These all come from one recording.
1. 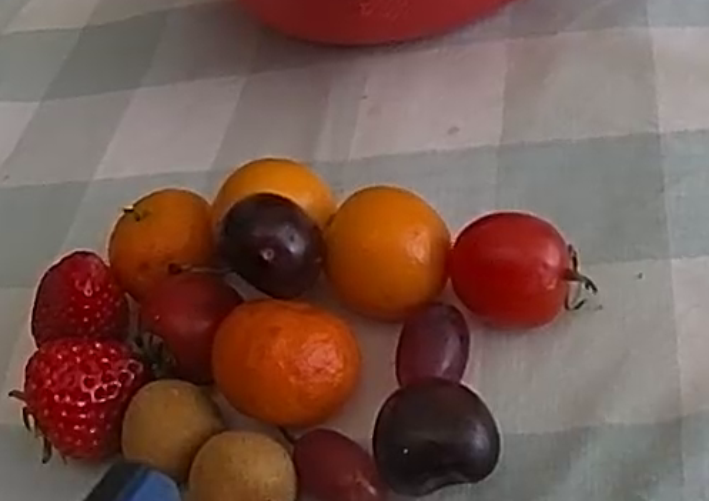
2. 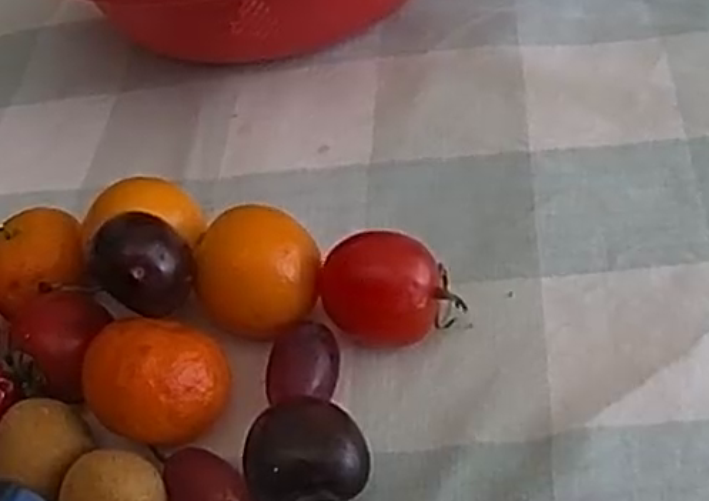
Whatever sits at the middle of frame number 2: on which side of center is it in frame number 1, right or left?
Right
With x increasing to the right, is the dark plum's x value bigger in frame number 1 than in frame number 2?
Yes
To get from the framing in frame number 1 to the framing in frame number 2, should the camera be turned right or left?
Right
